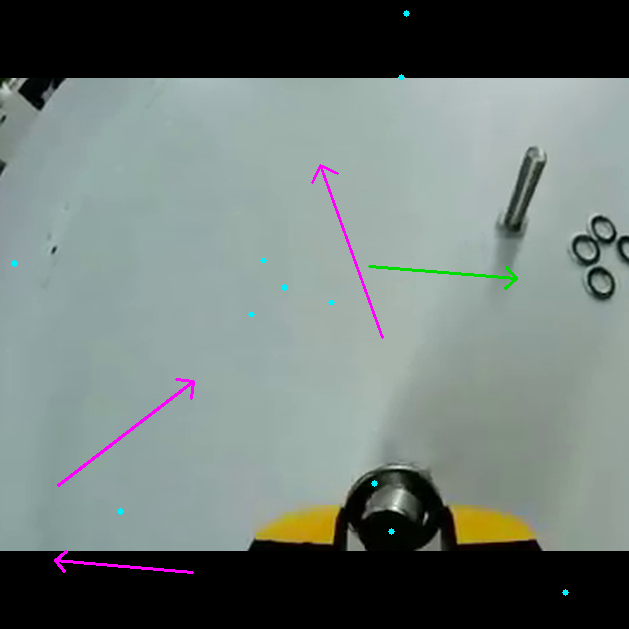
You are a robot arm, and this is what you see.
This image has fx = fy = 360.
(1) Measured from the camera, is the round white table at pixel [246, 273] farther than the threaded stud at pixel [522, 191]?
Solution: yes
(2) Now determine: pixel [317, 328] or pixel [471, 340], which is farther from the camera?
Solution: pixel [317, 328]
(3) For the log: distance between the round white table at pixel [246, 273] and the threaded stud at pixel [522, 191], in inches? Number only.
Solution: 6.1
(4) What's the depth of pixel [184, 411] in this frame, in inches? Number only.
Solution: 8.0
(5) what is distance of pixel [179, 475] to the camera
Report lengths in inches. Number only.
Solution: 7.6
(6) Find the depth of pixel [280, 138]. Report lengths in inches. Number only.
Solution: 9.4
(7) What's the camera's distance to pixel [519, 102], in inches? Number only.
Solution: 7.6
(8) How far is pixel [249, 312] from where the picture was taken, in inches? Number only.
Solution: 8.1
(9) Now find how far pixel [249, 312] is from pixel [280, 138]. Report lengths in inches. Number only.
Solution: 5.1
